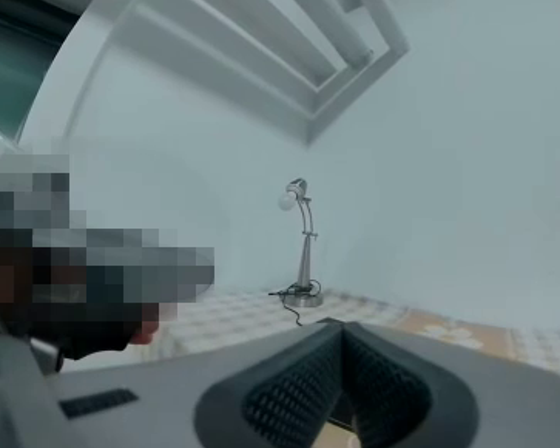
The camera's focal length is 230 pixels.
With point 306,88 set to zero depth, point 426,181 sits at -43.5 cm.
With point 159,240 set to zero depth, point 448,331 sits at -24.5 cm.
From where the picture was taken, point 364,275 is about 85.0 cm away.
